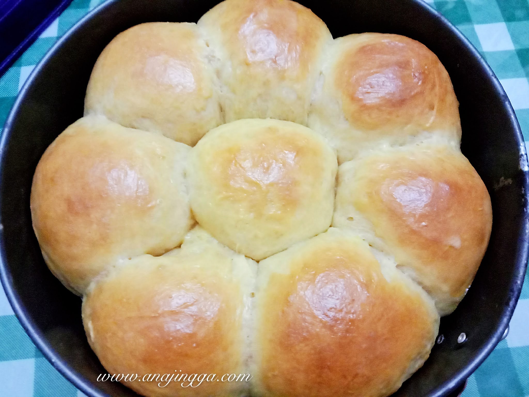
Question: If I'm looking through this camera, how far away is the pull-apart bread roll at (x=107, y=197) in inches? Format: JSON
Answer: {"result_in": 10.9}

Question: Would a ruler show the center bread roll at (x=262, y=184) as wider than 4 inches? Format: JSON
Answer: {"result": false}

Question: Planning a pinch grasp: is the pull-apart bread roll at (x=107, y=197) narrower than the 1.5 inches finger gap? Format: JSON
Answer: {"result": false}

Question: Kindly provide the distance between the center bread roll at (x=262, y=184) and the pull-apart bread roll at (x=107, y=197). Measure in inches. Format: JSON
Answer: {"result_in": 2.6}

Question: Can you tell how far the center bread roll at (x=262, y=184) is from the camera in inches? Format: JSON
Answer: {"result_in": 10.8}

